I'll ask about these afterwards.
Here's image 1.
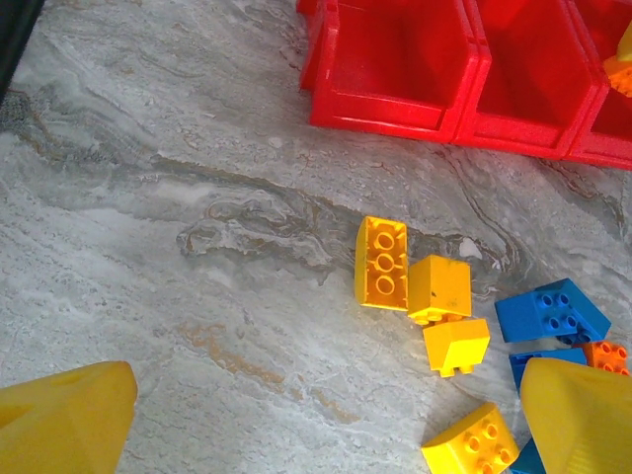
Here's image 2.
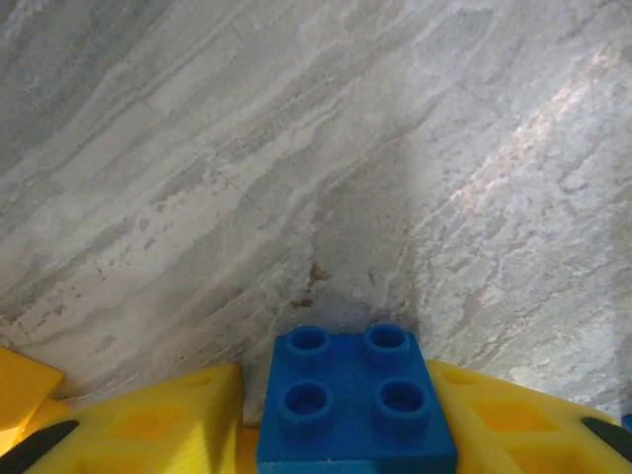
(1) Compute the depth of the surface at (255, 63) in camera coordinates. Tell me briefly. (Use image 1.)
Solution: The surface at (255, 63) is at a depth of 32.3 centimetres.
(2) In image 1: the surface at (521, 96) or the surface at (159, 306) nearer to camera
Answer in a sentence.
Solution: Between the surface at (521, 96) and the surface at (159, 306), the one that comes first in depth is the surface at (159, 306).
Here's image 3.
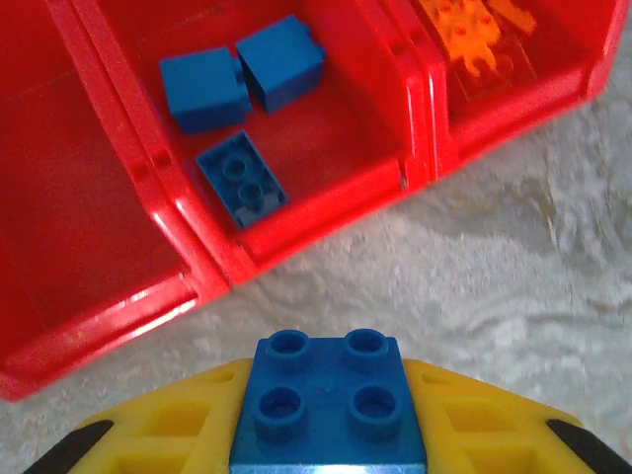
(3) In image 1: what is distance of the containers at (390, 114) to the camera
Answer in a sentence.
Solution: Relative to the camera, the containers at (390, 114) sit at a depth of 29.7 centimetres.
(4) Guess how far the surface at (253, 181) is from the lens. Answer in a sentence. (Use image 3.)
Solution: Judging by eye, the surface at (253, 181) is 21.4 centimetres from the camera.
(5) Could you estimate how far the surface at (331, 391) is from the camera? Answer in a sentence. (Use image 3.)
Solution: The camera's distance to the surface at (331, 391) comes out to 7.5 centimetres.
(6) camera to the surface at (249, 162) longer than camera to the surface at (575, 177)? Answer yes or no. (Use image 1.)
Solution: no
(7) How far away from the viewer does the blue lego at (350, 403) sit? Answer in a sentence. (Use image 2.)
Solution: The image puts the blue lego at (350, 403) at a depth of 7.1 centimetres.
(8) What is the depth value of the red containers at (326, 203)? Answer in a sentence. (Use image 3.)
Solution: Judging by eye, the red containers at (326, 203) are 19.5 centimetres from the camera.
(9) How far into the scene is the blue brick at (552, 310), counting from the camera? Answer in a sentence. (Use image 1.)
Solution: Along the camera's viewing axis, the blue brick at (552, 310) is 27.4 centimetres out.
